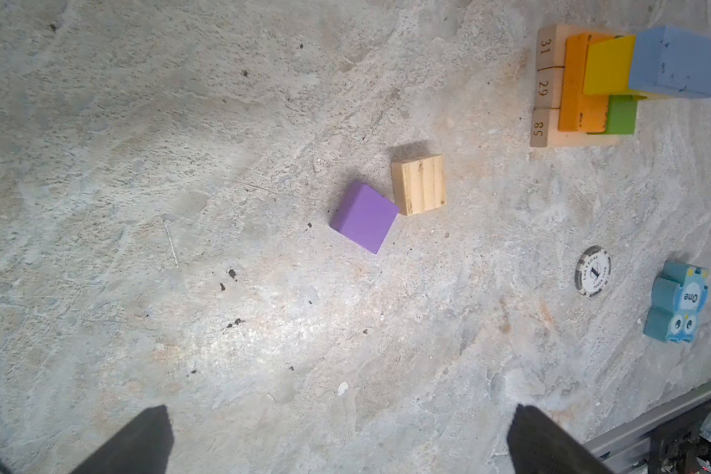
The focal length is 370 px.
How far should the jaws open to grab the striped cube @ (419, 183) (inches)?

1.3 inches

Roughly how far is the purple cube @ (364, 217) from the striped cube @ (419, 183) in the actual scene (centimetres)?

4.0 centimetres

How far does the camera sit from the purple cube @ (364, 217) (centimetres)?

21.2 centimetres

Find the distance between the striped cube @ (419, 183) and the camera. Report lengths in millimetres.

223 millimetres

